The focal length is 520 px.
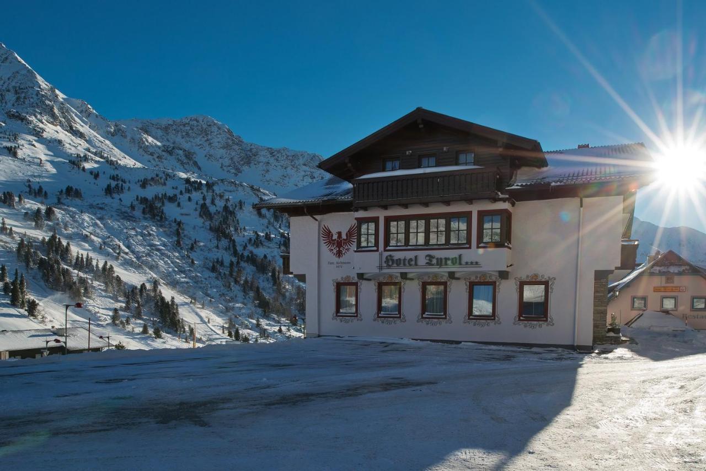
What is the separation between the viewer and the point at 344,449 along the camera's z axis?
616 centimetres

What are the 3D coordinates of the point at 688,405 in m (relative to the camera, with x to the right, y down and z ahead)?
(5.67, 2.86, 8.77)

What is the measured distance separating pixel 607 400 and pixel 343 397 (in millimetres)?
4626

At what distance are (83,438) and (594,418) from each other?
7087mm

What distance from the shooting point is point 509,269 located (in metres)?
20.9

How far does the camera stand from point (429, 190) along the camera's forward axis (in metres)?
21.0

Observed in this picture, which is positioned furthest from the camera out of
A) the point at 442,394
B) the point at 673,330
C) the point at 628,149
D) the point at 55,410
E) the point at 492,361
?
the point at 673,330

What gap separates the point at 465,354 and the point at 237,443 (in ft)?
39.3

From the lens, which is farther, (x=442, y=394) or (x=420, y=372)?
(x=420, y=372)

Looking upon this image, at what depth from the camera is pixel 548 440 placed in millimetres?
6559

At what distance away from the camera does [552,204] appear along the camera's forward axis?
20391 millimetres

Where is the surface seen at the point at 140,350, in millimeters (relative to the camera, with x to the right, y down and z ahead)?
(-7454, 4032, 18203)

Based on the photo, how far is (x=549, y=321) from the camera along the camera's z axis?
20156mm

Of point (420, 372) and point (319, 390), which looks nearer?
point (319, 390)

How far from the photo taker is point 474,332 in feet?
69.9

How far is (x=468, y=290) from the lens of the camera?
21.5 m

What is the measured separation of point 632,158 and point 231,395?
63.9 ft

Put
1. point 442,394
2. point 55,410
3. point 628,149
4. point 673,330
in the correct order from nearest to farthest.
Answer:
point 55,410
point 442,394
point 628,149
point 673,330

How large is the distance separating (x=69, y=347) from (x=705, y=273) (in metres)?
61.5

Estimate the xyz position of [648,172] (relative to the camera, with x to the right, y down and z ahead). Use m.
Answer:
(10.65, -2.26, 18.72)

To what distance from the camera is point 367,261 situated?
74.8 feet

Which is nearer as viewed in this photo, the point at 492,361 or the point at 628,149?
the point at 492,361

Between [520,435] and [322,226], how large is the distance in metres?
18.8
